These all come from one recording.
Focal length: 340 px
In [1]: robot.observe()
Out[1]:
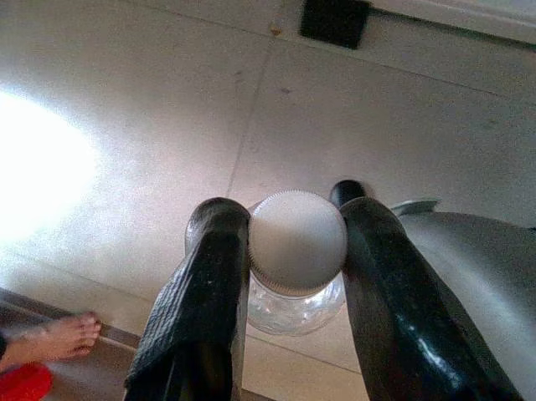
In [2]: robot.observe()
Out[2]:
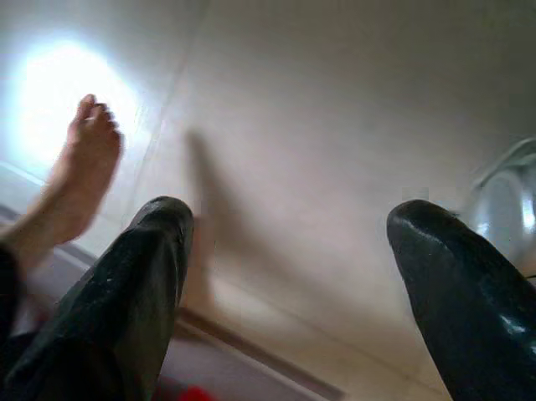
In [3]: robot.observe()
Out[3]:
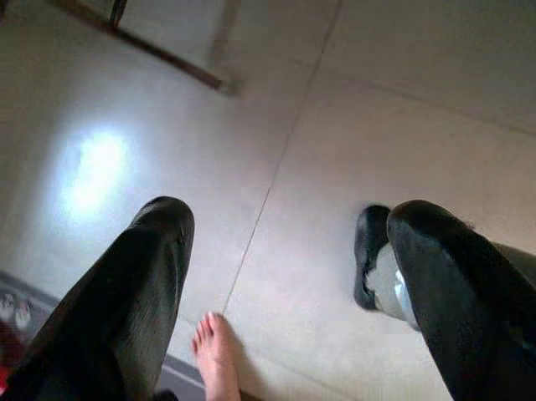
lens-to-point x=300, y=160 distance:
64.3 centimeters.
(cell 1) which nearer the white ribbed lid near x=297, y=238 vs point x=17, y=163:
The white ribbed lid near x=297, y=238.
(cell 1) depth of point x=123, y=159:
69.3 centimeters.
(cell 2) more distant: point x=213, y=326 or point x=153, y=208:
Point x=213, y=326.
